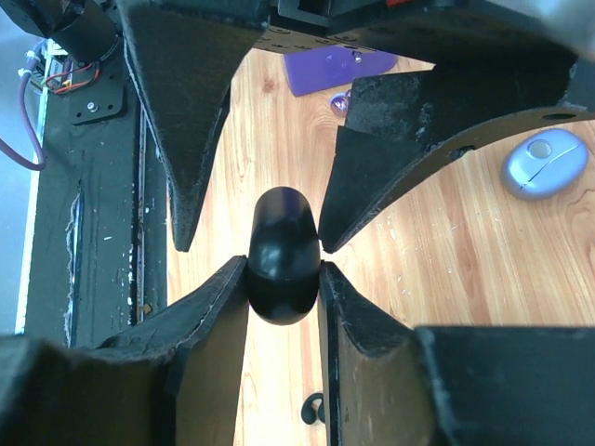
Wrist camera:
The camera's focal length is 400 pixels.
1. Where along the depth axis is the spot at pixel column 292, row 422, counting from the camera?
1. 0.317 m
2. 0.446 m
1
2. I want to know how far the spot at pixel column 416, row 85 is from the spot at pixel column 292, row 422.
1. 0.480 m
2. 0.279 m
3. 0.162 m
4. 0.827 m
2
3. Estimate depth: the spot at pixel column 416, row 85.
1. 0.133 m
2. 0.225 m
1
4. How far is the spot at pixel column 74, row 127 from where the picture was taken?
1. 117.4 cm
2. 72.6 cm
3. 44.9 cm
3
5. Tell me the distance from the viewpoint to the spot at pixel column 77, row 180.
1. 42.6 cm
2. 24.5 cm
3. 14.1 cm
1
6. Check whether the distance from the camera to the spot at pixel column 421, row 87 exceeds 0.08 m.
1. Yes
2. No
1
